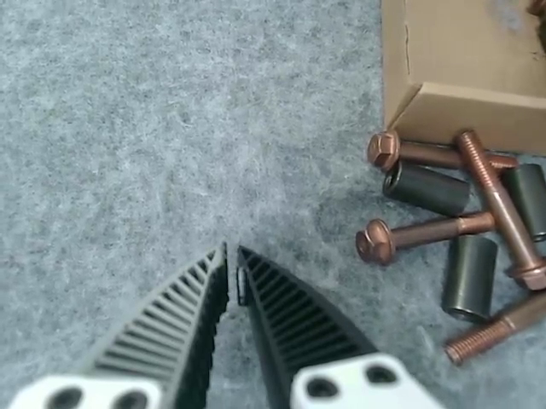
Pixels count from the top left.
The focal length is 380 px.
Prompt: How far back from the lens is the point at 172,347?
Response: 84mm

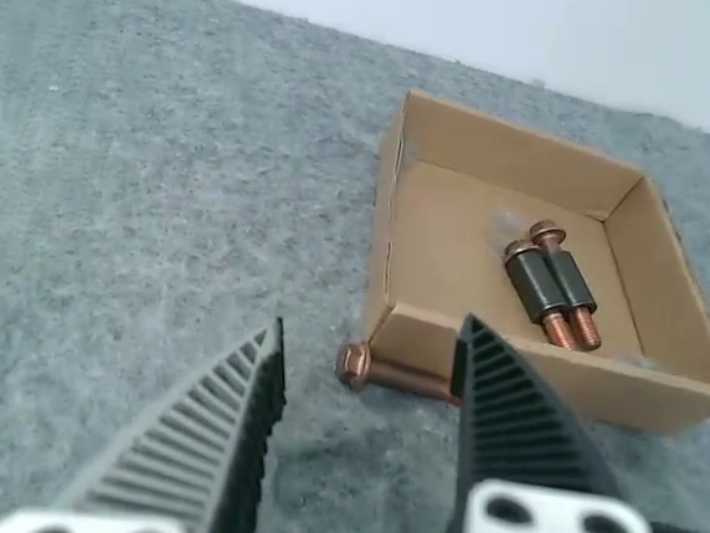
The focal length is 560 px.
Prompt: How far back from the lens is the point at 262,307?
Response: 238mm

